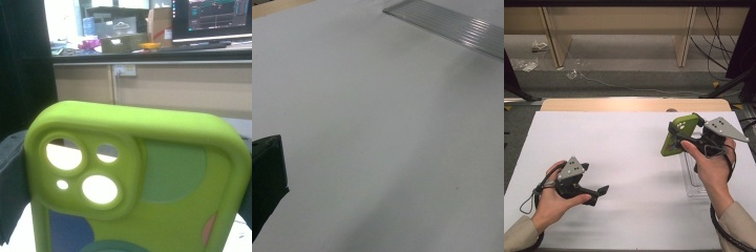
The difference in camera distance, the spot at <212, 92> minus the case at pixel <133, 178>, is one hundred forty-five centimetres.
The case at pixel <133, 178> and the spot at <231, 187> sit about three centimetres from each other.
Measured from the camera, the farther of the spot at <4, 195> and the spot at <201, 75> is the spot at <201, 75>.
